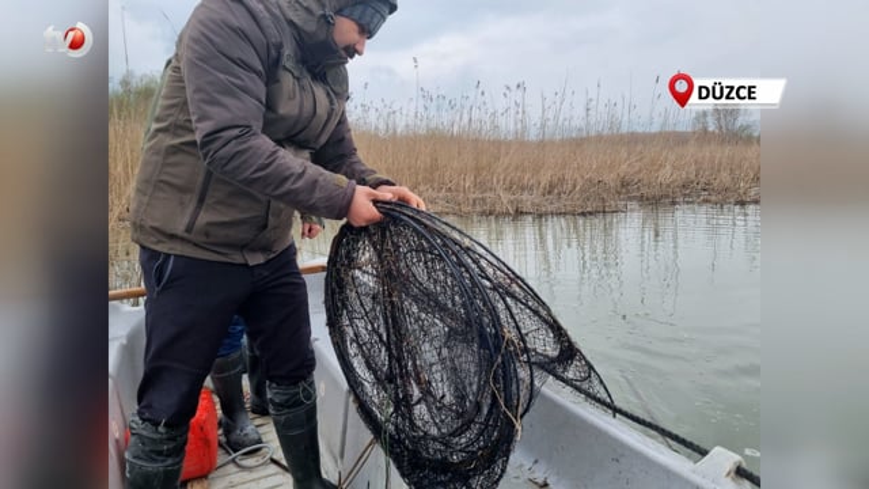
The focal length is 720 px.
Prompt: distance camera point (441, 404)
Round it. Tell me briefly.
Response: Around 2.0 m.

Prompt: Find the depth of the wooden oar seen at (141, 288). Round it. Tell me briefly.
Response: About 3.1 m.

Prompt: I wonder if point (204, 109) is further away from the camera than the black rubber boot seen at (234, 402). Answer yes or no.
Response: no

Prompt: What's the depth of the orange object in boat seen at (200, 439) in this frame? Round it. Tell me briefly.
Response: Depth: 2.4 m.

